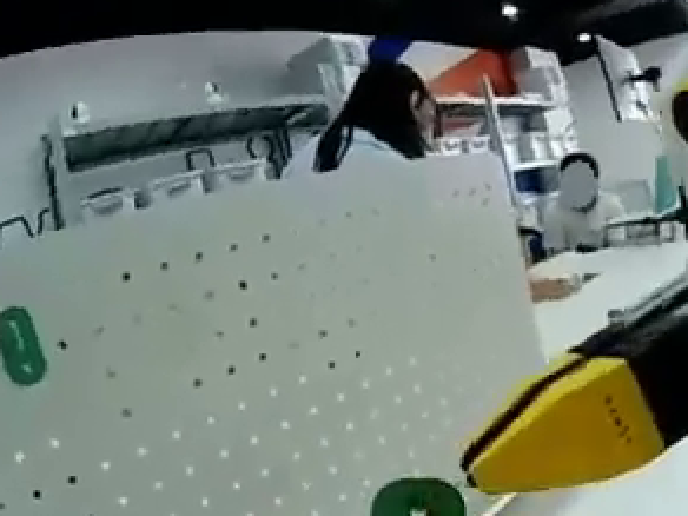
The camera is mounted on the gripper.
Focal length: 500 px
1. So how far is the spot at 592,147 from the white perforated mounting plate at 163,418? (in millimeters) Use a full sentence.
distance from the spot at 592,147 to the white perforated mounting plate at 163,418 is roughly 5819mm
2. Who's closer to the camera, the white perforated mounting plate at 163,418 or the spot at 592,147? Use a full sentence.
Of the white perforated mounting plate at 163,418 and the spot at 592,147, the shallower in depth is the white perforated mounting plate at 163,418.
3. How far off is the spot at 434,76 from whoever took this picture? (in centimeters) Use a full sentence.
The range from the camera to the spot at 434,76 is 409.5cm.
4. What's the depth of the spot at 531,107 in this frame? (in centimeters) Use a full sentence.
The z-distance from the camera to the spot at 531,107 is 407.9cm.
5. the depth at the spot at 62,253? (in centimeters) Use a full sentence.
The range from the camera to the spot at 62,253 is 26.5cm.
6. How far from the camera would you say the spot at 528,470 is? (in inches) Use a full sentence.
Measured from the camera, the spot at 528,470 is 4.2in away.
